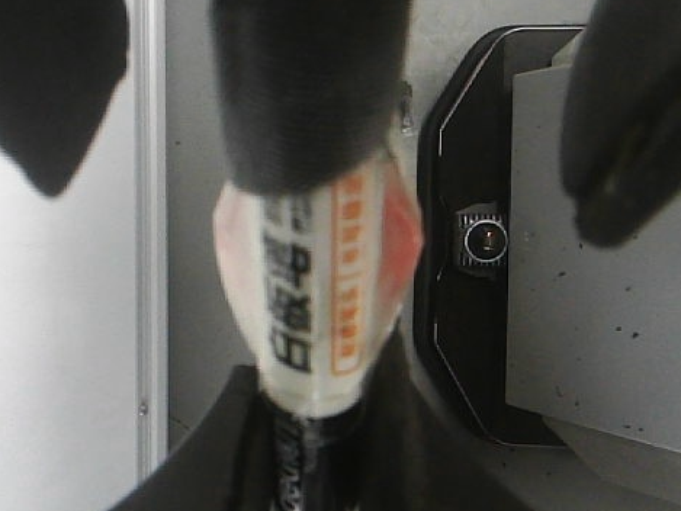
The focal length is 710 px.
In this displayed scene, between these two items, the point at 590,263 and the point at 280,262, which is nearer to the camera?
the point at 280,262

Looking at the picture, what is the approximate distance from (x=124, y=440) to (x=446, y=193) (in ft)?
2.187

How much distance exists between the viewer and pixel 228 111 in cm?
8.3

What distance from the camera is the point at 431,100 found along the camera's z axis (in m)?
1.055

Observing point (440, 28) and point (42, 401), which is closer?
point (42, 401)

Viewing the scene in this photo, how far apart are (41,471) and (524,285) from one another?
60.5cm

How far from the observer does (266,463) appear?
109 mm

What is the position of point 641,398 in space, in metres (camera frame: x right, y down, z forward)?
(0.250, 0.119, 0.604)

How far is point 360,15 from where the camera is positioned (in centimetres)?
7.4

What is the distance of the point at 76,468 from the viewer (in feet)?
1.035

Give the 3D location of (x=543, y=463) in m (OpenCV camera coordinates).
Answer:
(0.285, 0.292, 1.013)

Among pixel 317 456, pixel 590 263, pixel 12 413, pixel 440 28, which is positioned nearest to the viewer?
pixel 317 456

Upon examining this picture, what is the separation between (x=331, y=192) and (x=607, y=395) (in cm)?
62.5

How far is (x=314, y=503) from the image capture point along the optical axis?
11.6 cm

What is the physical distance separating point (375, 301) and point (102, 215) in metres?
0.248

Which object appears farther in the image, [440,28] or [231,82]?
[440,28]

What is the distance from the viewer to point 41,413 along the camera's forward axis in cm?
29.9

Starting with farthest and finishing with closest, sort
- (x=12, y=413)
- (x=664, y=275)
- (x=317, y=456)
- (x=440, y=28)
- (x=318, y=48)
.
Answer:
(x=440, y=28) > (x=664, y=275) > (x=12, y=413) > (x=317, y=456) > (x=318, y=48)

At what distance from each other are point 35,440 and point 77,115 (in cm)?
25.9

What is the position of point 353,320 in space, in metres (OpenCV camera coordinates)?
(0.002, 0.009, 0.098)

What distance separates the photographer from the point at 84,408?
318 millimetres

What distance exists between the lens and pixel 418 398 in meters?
0.105
